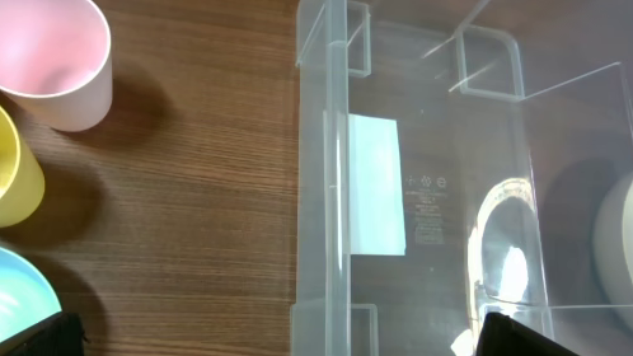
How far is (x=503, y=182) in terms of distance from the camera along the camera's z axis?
407mm

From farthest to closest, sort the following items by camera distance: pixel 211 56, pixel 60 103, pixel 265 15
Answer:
pixel 265 15, pixel 211 56, pixel 60 103

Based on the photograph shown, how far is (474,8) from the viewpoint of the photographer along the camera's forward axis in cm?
40.3

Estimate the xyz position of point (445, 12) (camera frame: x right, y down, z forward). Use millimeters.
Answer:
(122, -158, 407)

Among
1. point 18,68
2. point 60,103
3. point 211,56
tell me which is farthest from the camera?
point 211,56

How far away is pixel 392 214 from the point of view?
36.1cm

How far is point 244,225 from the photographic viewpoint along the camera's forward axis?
31.9 cm

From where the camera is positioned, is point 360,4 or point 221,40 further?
point 360,4

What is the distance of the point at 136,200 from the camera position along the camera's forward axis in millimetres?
298

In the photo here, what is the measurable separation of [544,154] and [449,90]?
111 millimetres

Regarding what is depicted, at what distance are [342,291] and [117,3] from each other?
0.983 feet

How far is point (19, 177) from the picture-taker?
0.21 metres

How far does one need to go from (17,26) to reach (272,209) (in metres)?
0.21

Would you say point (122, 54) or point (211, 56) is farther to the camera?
point (211, 56)

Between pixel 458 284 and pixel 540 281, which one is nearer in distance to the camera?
pixel 458 284

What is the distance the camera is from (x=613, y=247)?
0.36 meters

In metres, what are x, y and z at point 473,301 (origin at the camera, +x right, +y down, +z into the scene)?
(0.135, 0.108, 0.366)

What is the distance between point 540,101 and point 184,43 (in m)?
0.34

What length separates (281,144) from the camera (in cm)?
34.6

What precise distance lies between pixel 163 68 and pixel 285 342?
0.24m

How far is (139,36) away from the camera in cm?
33.0

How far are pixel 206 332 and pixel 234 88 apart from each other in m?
0.20

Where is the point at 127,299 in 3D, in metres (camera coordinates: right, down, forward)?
(-0.134, 0.086, 0.280)
